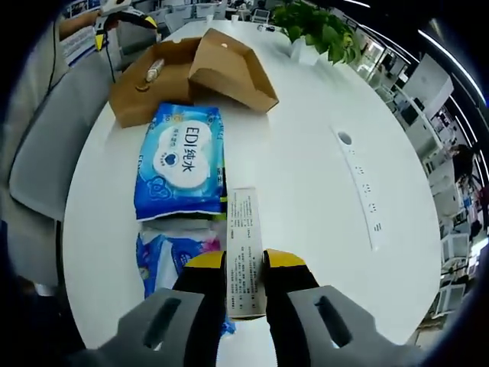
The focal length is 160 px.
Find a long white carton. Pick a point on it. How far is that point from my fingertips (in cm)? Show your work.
Where the fingertips would meet: pixel (258, 246), depth: about 12.8 cm
Long white carton: pixel (244, 248), depth: about 11.3 cm
Forward = object depth - fingertip depth = 11.3 - 12.8 = -1.5 cm
Right of the fingertips: about -1.2 cm
Down from the fingertips: about -0.4 cm
Total distance = sqrt(forward^2 + right^2 + down^2) = sqrt((-1.5)^2 + (-1.2)^2 + (-0.4)^2) = 2.0 cm
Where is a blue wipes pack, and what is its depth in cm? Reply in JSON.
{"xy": [182, 157], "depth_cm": 18.7}
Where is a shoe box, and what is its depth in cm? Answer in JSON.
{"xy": [191, 69], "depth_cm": 20.6}
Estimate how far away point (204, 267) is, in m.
0.084
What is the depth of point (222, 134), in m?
0.218
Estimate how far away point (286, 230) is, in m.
0.207
